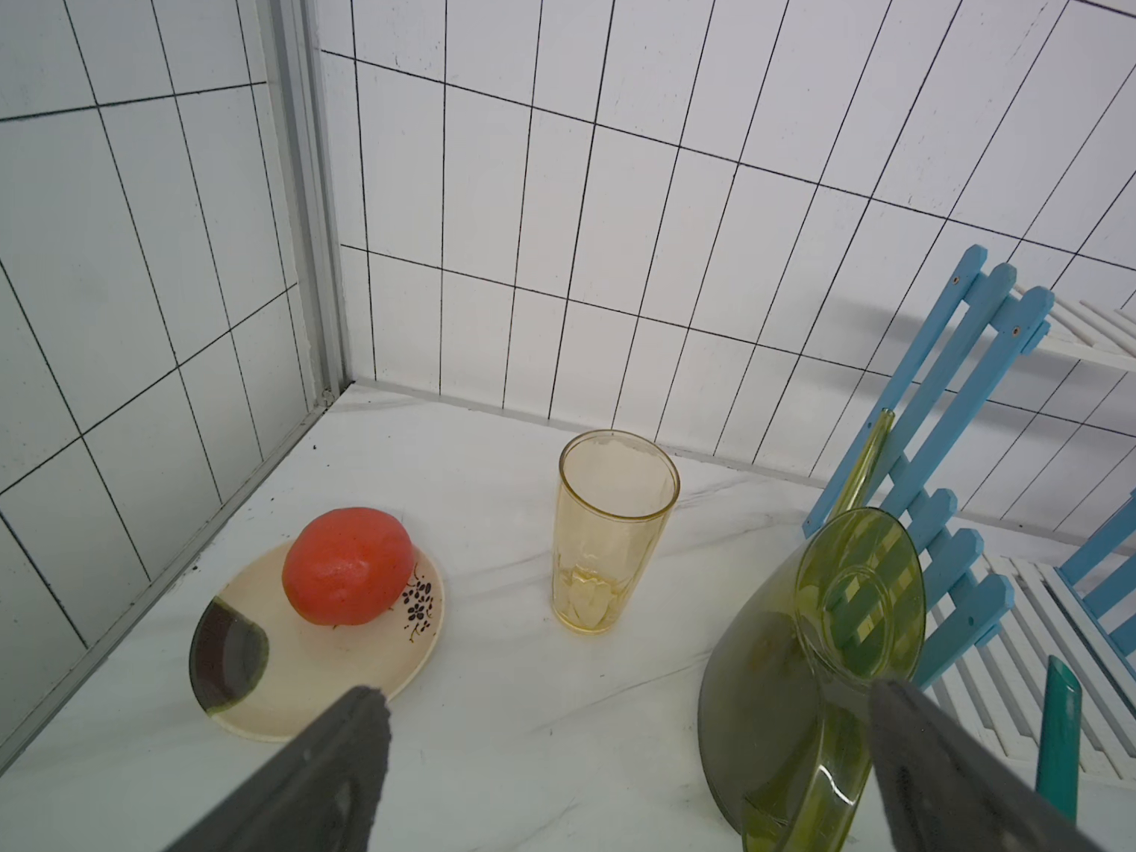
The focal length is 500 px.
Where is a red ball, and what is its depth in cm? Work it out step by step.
Pixel: (350, 565)
Edges: (307, 525), (389, 607)
Apparent span = √((389 - 307)² + (607 - 525)²) = 116 px
Actual span ≈ 7.5 cm
Depth = focal length · actual span / apparent span = 500 · 7.5 / 116 = 32.3 cm
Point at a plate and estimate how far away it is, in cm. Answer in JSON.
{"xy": [313, 649], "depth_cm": 33.9}
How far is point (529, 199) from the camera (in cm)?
48.5
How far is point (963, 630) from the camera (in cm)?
31.1
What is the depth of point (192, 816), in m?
0.263
